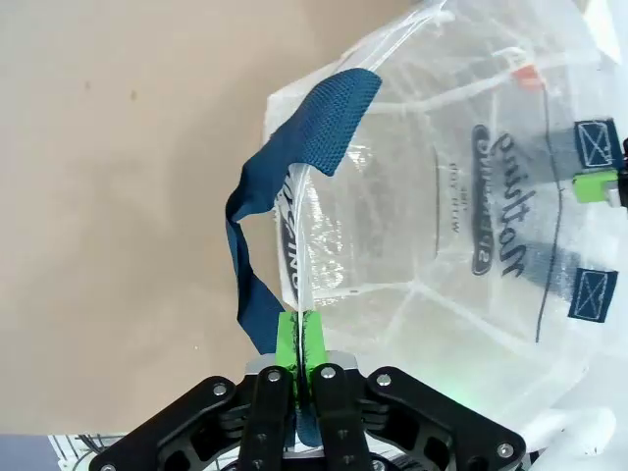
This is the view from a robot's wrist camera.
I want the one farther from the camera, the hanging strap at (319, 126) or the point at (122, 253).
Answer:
The more distant is the point at (122, 253).
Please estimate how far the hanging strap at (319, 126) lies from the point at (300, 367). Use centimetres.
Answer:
8.4 centimetres
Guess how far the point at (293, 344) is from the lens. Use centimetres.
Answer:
Around 12.1 centimetres.
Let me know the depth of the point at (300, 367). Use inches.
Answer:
Its depth is about 4.6 inches.
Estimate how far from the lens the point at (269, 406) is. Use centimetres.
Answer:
8.9 centimetres or so.
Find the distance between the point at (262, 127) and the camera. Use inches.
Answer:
The point at (262, 127) sits about 15.4 inches away.
